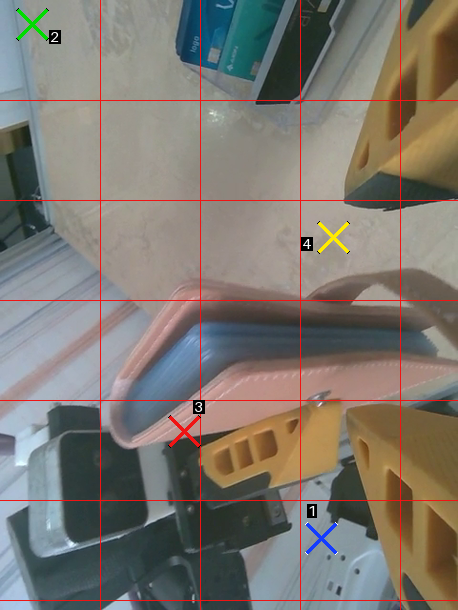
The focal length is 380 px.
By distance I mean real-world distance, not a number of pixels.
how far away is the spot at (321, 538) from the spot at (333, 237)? 61.2 centimetres
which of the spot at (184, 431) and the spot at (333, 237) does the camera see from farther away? the spot at (333, 237)
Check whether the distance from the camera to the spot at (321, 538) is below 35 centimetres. nope
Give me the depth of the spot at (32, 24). 49.2 centimetres
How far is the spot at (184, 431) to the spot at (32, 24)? 60.8 centimetres
